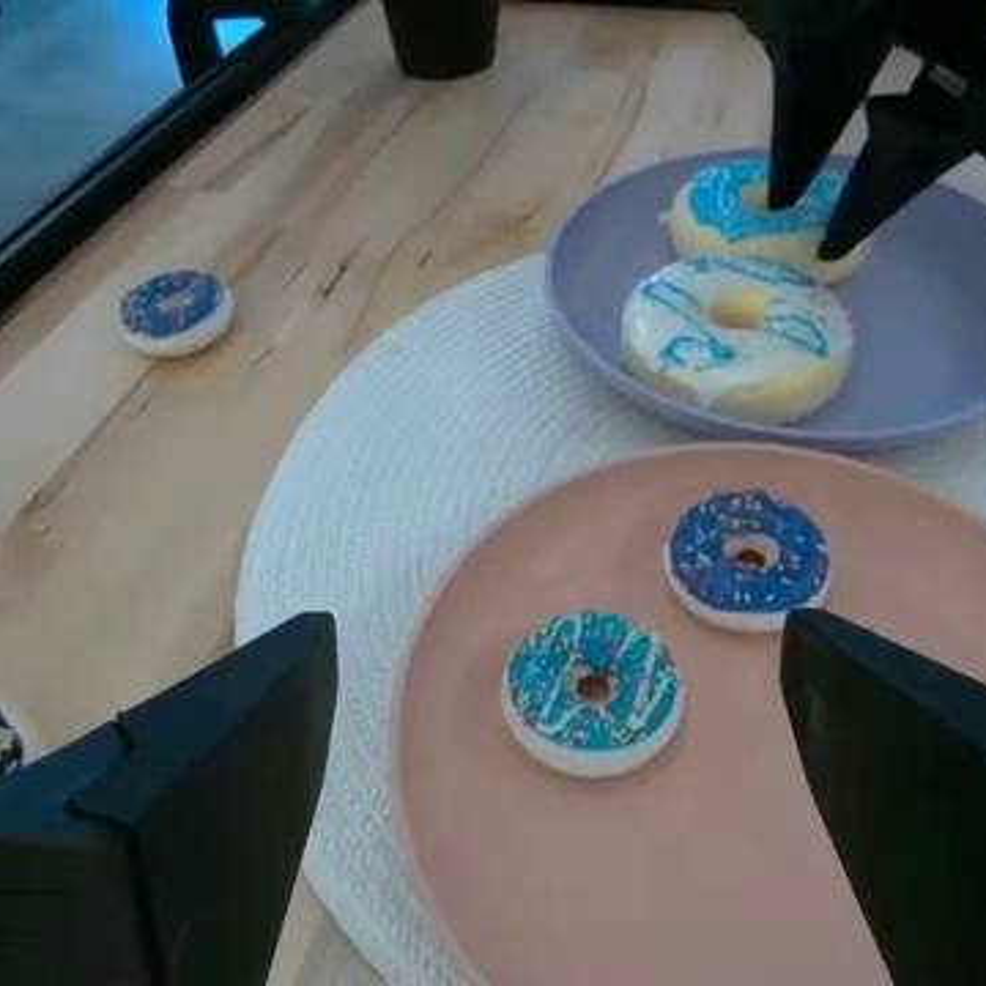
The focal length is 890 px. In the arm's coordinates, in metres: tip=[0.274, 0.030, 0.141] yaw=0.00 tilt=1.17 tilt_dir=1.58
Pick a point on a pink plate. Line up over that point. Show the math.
Pink plate: at (768, 836)
Where the gripper would land: below the image
Gap right in the image ≈ 0.056 m
Gap up in the image ≈ 0.038 m
Image right, in the arm's axes = (cos(yaw), sin(yaw)) = (cos(0.00), sin(0.00)) = (1.000, 0.000)
Image up, in the arm's axes = (-sin(yaw), cos(yaw)) = (0.000, 1.000)
Move = gap right × image right + gap up × image up = 0.056 × (1.000, 0.000) + 0.038 × (0.000, 1.000) = (0.056, 0.038) m
Target = tip + move = (0.274, 0.030) + (0.056, 0.038) = (0.330, 0.068) m
Distance to move = √(0.056² + 0.038²) = 0.068 m
Already lined up (within 0.02 m)? 0.068 ≥ 0.02, so no
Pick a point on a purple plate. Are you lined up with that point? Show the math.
Purple plate: at (973, 327)
Where the gripper would land: below the image
Gap right in the image ≈ 0.182 m
Gap up in the image ≈ 0.240 m
Image right, in the arm's axes = (cos(yaw), sin(yaw)) = (cos(0.00), sin(0.00)) = (1.000, 0.000)
Image up, in the arm's axes = (-sin(yaw), cos(yaw)) = (0.000, 1.000)
Move = gap right × image right + gap up × image up = 0.182 × (1.000, 0.000) + 0.240 × (0.000, 1.000) = (0.182, 0.240) m
Target = tip + move = (0.274, 0.030) + (0.182, 0.240) = (0.456, 0.270) m
Distance to move = √(0.182² + 0.240²) = 0.301 m
Lined up (within 0.02 m)? 0.301 ≥ 0.02, so no
